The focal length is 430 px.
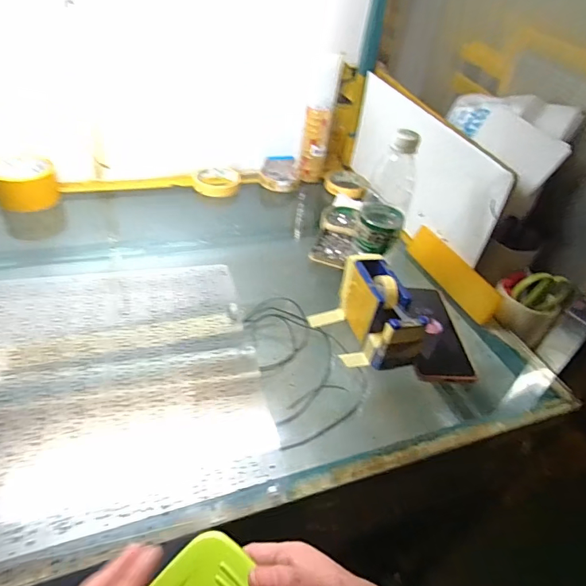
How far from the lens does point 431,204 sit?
71.3 centimetres

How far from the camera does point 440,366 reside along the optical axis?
75.9cm

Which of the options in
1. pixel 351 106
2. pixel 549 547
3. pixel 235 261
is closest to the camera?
pixel 549 547

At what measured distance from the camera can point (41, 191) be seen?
71.6 cm

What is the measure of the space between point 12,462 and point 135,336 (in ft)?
0.57

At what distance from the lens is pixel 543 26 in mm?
653

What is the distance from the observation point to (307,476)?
0.41 m

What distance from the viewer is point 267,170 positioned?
861 mm

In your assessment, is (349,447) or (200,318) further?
(349,447)

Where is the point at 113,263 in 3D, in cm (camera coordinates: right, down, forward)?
(-38.1, -6.4, 90.7)

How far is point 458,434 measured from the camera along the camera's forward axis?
18.78 inches

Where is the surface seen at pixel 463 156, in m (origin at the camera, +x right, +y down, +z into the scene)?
(0.250, -0.201, 0.626)

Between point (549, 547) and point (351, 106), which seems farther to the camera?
point (351, 106)

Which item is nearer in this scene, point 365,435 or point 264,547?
point 264,547

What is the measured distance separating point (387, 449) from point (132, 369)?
28.5 centimetres

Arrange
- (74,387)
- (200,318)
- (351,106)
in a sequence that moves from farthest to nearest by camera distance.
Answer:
1. (351,106)
2. (200,318)
3. (74,387)

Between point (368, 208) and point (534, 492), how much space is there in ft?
1.96

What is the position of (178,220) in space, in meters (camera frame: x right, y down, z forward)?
(-0.247, -0.156, 0.916)

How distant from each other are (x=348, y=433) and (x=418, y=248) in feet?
1.05

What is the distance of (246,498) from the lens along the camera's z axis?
1.284 ft

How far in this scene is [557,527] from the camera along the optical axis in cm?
74.5

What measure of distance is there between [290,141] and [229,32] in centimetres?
24.6

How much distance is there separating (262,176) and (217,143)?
18.5cm
